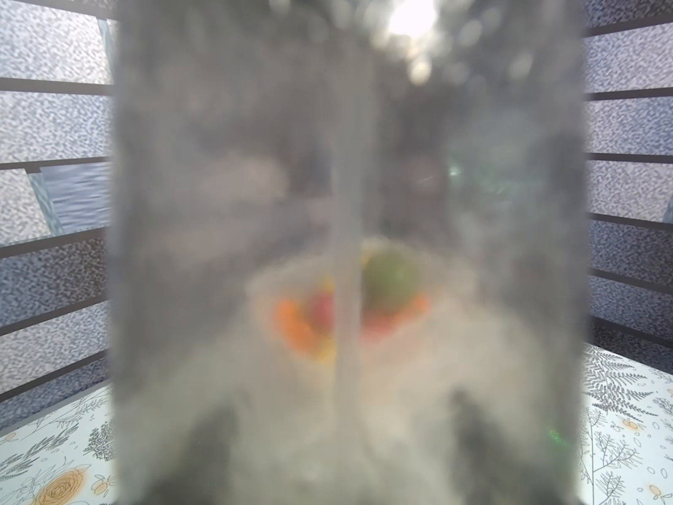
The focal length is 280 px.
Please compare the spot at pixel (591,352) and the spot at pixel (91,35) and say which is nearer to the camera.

the spot at pixel (91,35)

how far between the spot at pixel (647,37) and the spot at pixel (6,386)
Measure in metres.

0.99 metres

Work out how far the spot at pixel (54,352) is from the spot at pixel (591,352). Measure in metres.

0.83 metres

